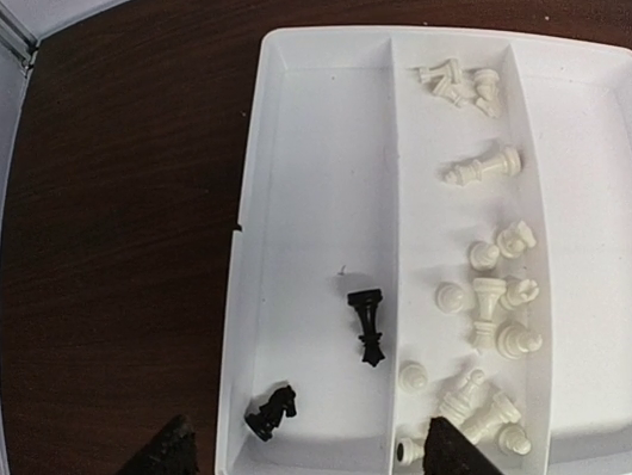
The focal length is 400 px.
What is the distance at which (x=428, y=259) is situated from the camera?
0.22m

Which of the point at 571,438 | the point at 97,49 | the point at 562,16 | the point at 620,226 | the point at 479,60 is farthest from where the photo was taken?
the point at 97,49

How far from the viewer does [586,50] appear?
21.2 centimetres

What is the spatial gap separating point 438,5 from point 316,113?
14.8 centimetres

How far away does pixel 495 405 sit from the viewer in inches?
7.48

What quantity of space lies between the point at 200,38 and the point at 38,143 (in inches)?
6.87

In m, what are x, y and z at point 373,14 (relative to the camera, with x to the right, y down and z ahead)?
(0.047, -0.176, 0.284)

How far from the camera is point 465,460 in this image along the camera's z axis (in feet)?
0.23

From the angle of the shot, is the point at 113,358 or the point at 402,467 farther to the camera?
the point at 113,358

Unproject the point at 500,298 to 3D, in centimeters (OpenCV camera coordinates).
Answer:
(10.5, 3.5, 21.0)

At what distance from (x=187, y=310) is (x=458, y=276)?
162 mm

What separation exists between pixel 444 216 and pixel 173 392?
19.4 cm

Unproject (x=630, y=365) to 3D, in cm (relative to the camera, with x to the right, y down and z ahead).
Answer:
(19.4, 8.0, 18.7)

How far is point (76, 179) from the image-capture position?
276 millimetres

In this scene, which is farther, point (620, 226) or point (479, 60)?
point (479, 60)

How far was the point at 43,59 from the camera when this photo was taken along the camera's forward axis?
331 millimetres

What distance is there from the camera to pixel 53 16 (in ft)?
1.15

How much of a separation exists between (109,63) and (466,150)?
31.0 cm

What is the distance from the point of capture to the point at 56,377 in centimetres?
23.3

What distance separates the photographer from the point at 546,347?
181 millimetres

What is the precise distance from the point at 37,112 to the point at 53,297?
18.8 cm

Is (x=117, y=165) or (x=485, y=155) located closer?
(x=485, y=155)

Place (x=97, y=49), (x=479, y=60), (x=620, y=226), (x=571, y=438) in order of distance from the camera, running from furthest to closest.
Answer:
(x=97, y=49) → (x=479, y=60) → (x=620, y=226) → (x=571, y=438)
